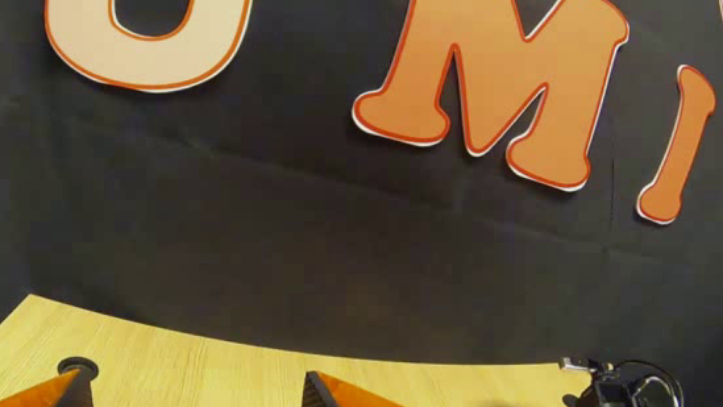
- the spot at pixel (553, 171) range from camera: 54.8 centimetres
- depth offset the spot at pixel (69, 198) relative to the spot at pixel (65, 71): 6.8 centimetres
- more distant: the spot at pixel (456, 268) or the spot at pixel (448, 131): The spot at pixel (456, 268)
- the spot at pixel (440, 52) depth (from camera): 47.1 centimetres
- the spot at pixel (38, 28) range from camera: 40.1 centimetres
